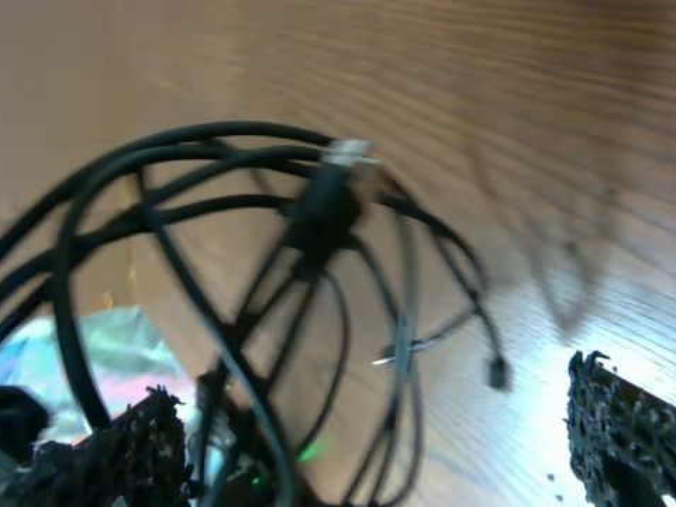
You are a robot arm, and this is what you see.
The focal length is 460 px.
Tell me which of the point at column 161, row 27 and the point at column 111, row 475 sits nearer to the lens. point at column 111, row 475
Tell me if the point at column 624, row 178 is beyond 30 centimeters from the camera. nope
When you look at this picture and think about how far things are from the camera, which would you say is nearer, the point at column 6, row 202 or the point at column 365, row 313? point at column 365, row 313
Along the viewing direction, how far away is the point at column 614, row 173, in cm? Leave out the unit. 22.7
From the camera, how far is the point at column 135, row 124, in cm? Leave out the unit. 78.4
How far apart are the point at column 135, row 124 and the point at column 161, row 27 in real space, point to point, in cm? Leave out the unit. 20.0
